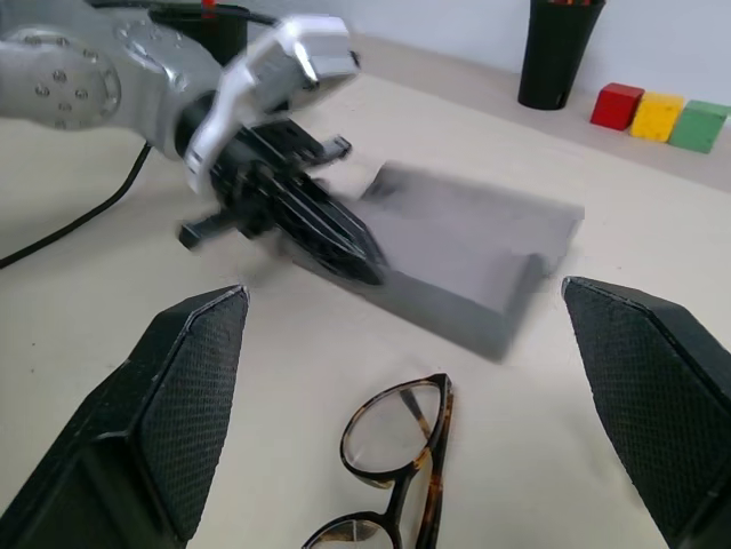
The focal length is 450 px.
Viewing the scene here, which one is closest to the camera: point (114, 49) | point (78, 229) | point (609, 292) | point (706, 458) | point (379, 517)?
point (706, 458)

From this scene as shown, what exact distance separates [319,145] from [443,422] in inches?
6.56

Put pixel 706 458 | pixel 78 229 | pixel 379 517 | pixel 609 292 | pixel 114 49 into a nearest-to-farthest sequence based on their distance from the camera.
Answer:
1. pixel 706 458
2. pixel 609 292
3. pixel 379 517
4. pixel 114 49
5. pixel 78 229

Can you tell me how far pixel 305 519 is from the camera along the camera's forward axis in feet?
0.573

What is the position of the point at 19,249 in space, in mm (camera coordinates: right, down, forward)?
(-233, -15, 307)

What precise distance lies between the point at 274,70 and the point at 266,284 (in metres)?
0.128

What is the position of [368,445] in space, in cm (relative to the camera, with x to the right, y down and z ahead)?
(0.4, 7.7, 20.0)

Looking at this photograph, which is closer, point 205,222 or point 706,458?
point 706,458

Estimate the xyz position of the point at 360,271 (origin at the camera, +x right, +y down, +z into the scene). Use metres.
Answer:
(0.000, -0.001, 0.253)

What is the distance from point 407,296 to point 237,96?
0.142m

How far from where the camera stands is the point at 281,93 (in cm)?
21.8

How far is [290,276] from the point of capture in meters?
0.292

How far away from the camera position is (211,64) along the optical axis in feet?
0.894

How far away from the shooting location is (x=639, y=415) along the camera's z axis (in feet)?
0.244

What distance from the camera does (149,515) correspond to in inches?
2.42

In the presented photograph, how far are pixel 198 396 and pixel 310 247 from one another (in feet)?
0.592

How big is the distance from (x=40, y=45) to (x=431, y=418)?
262 mm

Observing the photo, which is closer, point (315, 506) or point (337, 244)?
point (315, 506)

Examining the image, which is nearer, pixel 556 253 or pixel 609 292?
pixel 609 292

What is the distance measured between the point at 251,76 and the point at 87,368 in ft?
0.559

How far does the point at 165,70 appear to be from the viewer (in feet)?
0.819

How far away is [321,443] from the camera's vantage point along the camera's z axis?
201 millimetres

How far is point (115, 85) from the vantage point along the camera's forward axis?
244 millimetres
